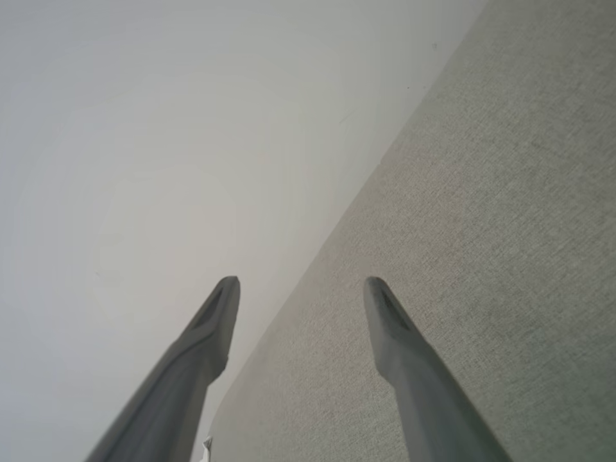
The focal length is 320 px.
In this photo, of the point at column 194, row 267 and the point at column 81, row 104, the more distant one is the point at column 194, row 267.
From the look of it, the plain white wall @ column 48, row 160 is 48.5 cm from the camera.
The point at column 329, row 441 has a depth from the camera of 24.3 cm.
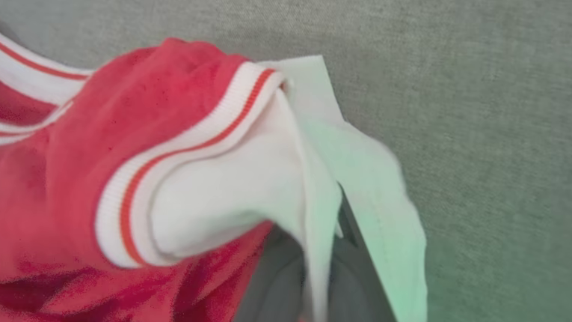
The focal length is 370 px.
In this photo, of the point at column 492, row 160 and the point at column 48, row 12, the more distant one is the point at column 48, row 12.
From the look of it, the point at column 149, row 34 is 18.6 cm from the camera.
The point at column 513, row 231 has a depth from the camera of 13.3 cm.
